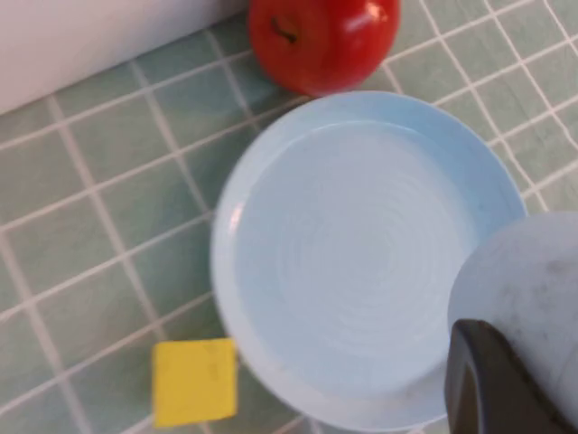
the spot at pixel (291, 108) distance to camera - 13.1 inches
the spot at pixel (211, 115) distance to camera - 12.6 inches
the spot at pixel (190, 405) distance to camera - 9.6 inches
